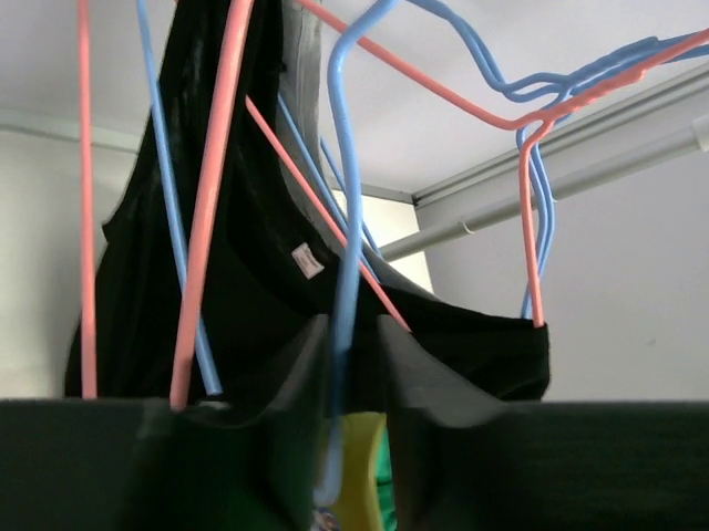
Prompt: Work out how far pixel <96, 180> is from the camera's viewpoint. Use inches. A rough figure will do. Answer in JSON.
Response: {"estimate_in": 18}

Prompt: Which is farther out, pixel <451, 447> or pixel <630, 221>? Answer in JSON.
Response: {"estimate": "pixel <630, 221>"}

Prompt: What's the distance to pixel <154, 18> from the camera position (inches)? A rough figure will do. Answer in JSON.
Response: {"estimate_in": 14}

